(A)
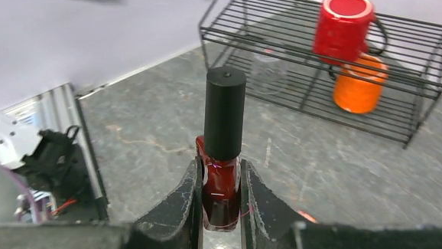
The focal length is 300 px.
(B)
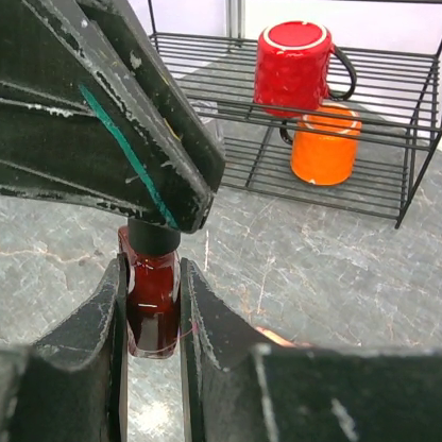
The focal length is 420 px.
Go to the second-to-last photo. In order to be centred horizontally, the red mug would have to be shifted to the left.
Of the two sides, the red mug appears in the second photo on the right.
